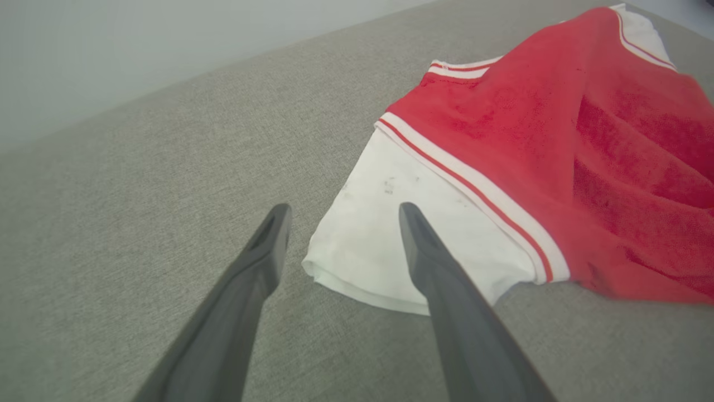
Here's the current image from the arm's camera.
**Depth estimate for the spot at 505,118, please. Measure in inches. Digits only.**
7.9

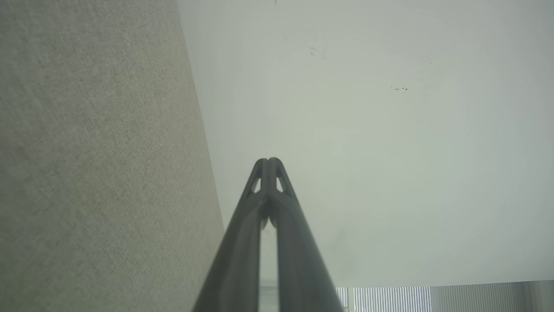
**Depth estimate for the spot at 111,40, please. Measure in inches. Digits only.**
6.9

